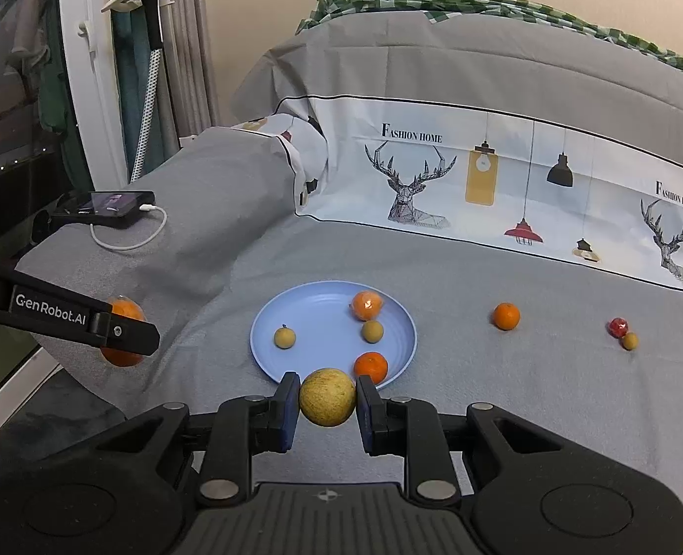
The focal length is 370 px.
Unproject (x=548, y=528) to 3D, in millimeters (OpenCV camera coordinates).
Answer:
(33, 38, 41)

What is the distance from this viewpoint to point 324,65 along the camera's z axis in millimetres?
719

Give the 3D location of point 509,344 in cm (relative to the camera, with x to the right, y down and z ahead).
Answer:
(22.0, 8.5, 44.2)

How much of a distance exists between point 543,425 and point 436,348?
16.6cm

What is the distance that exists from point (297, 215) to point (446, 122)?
14.29 inches

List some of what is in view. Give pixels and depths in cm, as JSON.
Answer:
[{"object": "phone", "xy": [106, 210], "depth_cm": 39.0}, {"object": "yellow-green fruit", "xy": [326, 396], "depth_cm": 12.2}, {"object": "blue plate", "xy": [318, 311], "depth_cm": 49.1}]

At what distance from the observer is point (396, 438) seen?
9.3cm

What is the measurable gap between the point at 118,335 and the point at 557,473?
7.62 inches

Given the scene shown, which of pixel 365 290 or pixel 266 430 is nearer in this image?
pixel 266 430

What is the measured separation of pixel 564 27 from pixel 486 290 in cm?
61.6

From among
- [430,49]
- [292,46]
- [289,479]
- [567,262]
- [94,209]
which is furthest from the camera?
[292,46]

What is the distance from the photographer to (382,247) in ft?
2.091

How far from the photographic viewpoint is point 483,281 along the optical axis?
55.5 cm

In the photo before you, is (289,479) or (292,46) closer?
(289,479)

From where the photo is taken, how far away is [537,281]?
21.64 inches

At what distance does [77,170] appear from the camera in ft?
5.430

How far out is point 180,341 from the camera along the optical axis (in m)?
0.438

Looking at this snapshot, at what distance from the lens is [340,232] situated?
0.685 meters
